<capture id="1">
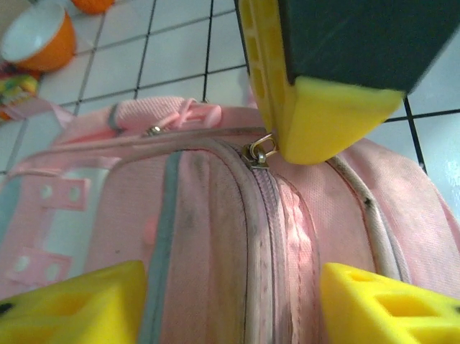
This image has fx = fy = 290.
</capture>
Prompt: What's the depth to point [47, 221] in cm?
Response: 23.0 centimetres

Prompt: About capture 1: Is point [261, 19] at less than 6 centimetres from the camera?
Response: no

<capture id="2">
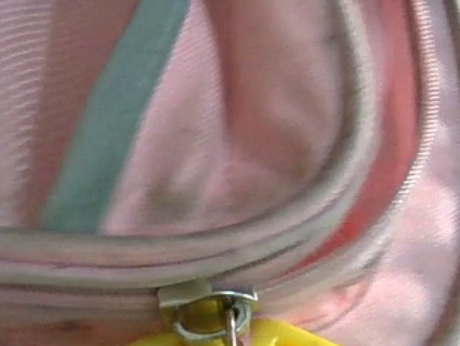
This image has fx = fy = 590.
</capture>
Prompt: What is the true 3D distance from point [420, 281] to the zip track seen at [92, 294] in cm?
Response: 6.9 centimetres

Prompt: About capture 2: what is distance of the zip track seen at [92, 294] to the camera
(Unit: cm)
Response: 9.0 centimetres

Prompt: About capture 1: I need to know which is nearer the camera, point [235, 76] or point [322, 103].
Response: point [322, 103]

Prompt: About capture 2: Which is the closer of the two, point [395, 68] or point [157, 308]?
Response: point [157, 308]

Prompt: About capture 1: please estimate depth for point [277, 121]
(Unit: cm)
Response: 9.9 centimetres

